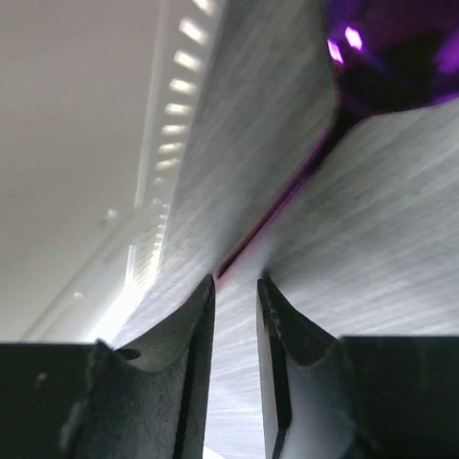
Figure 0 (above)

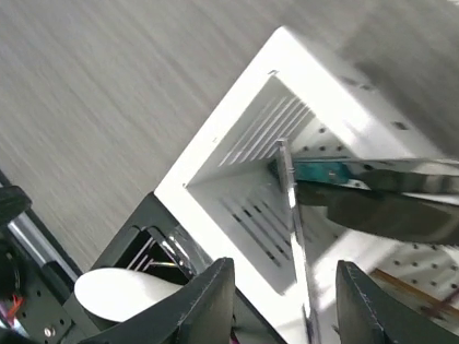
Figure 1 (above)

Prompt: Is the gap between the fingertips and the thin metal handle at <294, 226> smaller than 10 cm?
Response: yes

